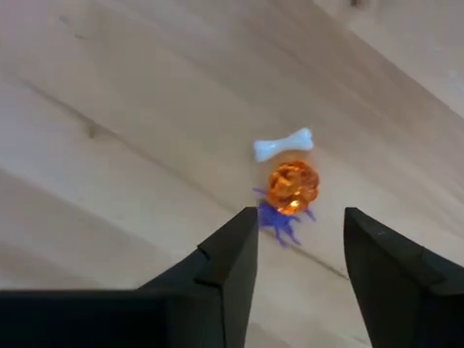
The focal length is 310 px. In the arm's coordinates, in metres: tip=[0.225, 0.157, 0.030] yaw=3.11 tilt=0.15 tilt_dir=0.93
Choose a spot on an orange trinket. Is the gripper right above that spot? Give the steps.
Orange trinket: at (292, 186)
Spot straight below the gripper: (306, 186)
Offset right in the picture ≈ -0.006 m
Offset up in the picture ≈ 0.000 m
Picture right, in the arm's axes = (cos(yaw), sin(yaw)) = (cos(3.11), sin(3.11)) = (-1.000, 0.032)
Picture up, in the arm's axes = (-sin(yaw), cos(yaw)) = (-0.032, -1.000)
Move = offset right · picture right + offset up · picture up = -0.006 · (-1.000, 0.032) + 0.000 · (-0.032, -1.000) = (0.006, 0.000) m
Target = tip + move = (0.225, 0.157) + (0.006, 0.000) = (0.231, 0.157) m
Distance to move = √(0.006² + 0.000²) = 0.006 m
Lined up (within 0.02 m)? 0.006 < 0.02, so yes
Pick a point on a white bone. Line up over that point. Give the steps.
White bone: at (283, 145)
Spot straight below the gripper: (306, 186)
Offset right in the picture ≈ -0.011 m
Offset up in the picture ≈ 0.016 m
Picture right, in the arm's axes = (cos(yaw), sin(yaw)) = (cos(3.11), sin(3.11)) = (-1.000, 0.032)
Picture up, in the arm's axes = (-sin(yaw), cos(yaw)) = (-0.032, -1.000)
Move = offset right · picture right + offset up · picture up = -0.011 · (-1.000, 0.032) + 0.016 · (-0.032, -1.000) = (0.010, -0.016) m
Target = tip + move = (0.225, 0.157) + (0.010, -0.016) = (0.235, 0.141) m
Distance to move = √(0.010² + (-0.016)²) = 0.019 m
Lined up before the move (within 0.02 m)? 0.019 < 0.02, so yes
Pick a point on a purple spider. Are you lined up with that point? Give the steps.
Purple spider: at (279, 221)
Spot straight below the gripper: (306, 186)
Offset right in the picture ≈ -0.011 m
Offset up in the picture ≈ -0.024 m
Picture right, in the arm's axes = (cos(yaw), sin(yaw)) = (cos(3.11), sin(3.11)) = (-1.000, 0.032)
Picture up, in the arm's axes = (-sin(yaw), cos(yaw)) = (-0.032, -1.000)
Move = offset right · picture right + offset up · picture up = -0.011 · (-1.000, 0.032) + (-0.024) · (-0.032, -1.000) = (0.012, 0.024) m
Target = tip + move = (0.225, 0.157) + (0.012, 0.024) = (0.237, 0.181) m
Distance to move = √(0.012² + 0.024²) = 0.027 m
Lined up (within 0.02 m)? 0.027 ≥ 0.02, so no
